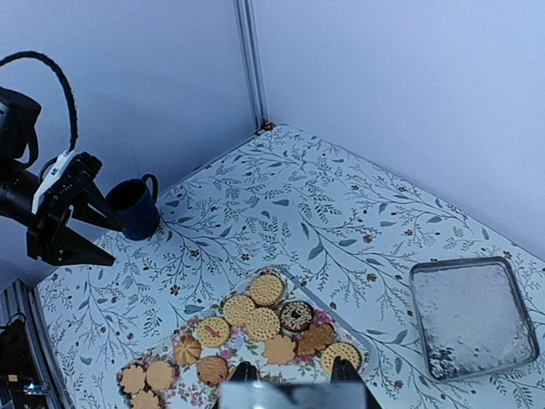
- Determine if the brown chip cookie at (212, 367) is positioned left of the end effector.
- Yes
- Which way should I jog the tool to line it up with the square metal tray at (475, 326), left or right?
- Right
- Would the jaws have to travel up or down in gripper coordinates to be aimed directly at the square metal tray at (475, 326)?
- Down
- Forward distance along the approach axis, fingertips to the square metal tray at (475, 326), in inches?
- Around 7.8 inches
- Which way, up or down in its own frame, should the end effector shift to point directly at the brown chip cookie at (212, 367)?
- Down
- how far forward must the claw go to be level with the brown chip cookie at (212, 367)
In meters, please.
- Around 0.178 meters
